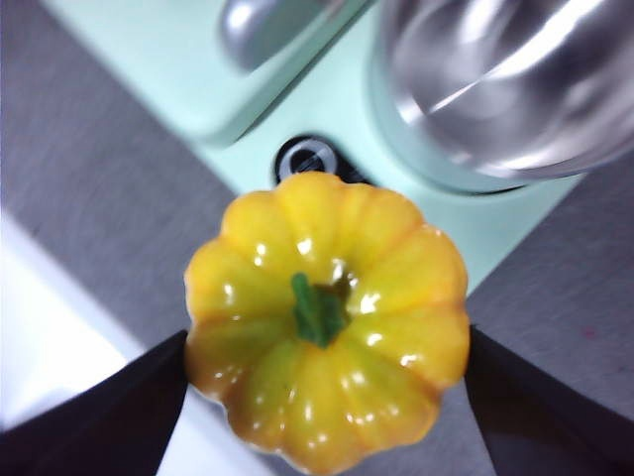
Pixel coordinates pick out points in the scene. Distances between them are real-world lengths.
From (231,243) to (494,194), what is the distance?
234 mm

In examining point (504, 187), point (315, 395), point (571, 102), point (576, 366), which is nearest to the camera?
point (315, 395)

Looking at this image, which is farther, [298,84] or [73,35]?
[73,35]

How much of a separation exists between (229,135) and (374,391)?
22.8 cm

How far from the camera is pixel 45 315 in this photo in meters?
0.36

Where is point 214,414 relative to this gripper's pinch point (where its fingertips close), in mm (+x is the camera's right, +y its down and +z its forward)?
(-87, 109, 228)

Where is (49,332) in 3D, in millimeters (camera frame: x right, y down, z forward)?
(-221, 77, 360)

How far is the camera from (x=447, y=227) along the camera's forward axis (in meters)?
0.30

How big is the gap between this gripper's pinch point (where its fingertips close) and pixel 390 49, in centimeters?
15.0

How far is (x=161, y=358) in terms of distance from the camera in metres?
0.10

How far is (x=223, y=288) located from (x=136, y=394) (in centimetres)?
2.7

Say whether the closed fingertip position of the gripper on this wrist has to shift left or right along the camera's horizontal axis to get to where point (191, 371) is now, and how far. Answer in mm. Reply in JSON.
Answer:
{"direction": "left", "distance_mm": 31}

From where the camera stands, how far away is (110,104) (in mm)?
359

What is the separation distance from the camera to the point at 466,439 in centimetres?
35.0

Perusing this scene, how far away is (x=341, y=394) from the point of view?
0.09m

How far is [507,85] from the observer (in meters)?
0.28

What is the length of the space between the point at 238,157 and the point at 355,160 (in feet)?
0.26

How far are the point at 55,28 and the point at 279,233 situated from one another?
14.54 inches

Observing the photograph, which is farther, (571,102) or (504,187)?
(504,187)

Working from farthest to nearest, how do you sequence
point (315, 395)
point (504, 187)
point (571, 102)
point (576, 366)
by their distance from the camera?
point (576, 366) → point (504, 187) → point (571, 102) → point (315, 395)

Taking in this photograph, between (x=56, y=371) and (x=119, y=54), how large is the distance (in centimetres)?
25.3

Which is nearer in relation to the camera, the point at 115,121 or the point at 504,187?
the point at 504,187

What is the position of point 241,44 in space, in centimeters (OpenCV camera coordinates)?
(-4.5, -10.4, 24.2)

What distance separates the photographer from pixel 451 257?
10.4 cm

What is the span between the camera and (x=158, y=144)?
14.11 inches

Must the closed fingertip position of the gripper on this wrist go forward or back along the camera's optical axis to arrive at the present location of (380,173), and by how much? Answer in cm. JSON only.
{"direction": "forward", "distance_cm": 17.5}

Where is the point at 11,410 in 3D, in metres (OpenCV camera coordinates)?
(-0.253, 0.140, 0.360)
